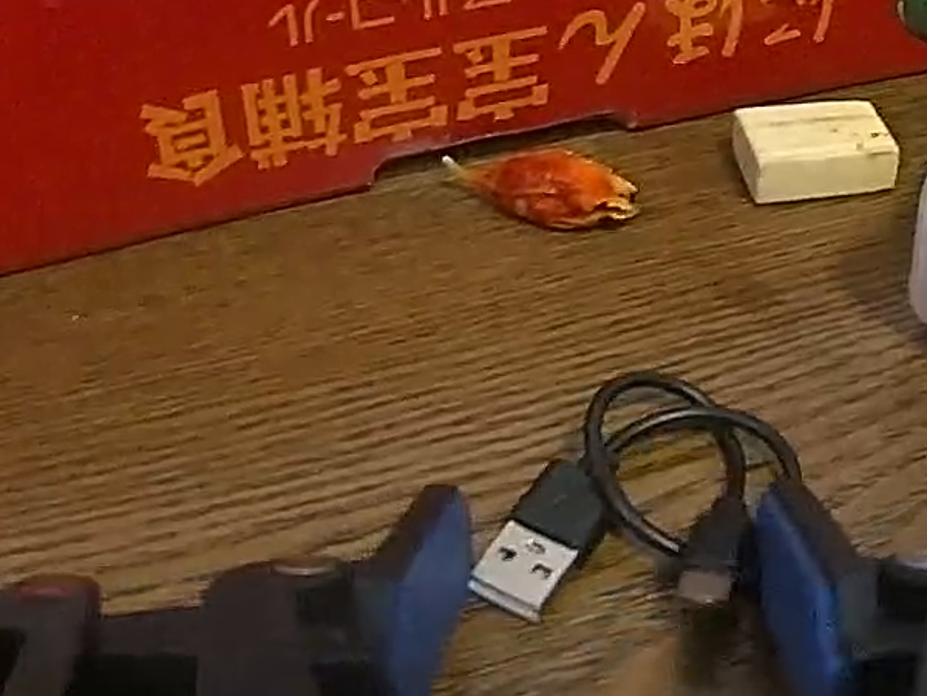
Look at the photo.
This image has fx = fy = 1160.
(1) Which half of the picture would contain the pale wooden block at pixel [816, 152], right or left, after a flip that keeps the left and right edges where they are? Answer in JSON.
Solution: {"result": "right"}
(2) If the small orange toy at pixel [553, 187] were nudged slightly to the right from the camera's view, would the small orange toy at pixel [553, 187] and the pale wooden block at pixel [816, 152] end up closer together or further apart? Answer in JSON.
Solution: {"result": "closer together"}
